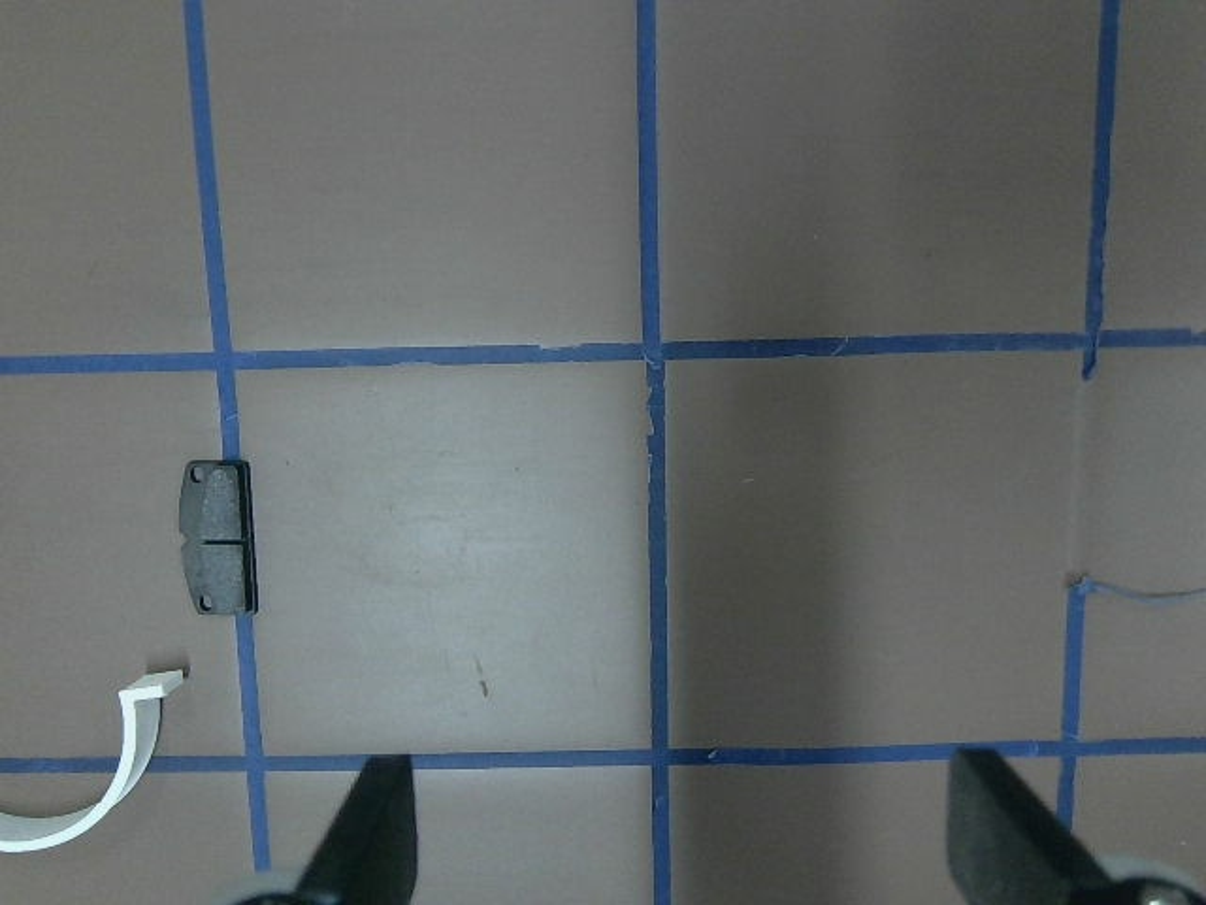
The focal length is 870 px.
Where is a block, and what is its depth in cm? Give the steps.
Position in the image: (217, 536)
Edges: (213, 461), (222, 615)
Apparent size = sqrt((222 - 213)^2 + (615 - 461)^2) = 154 px
Physical size ≈ 8.9 cm
Depth = focal length * physical size / apparent size = 870 * 8.9 / 154 = 50.3 cm
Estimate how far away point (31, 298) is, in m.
0.488
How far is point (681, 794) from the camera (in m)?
0.523
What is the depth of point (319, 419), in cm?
49.6
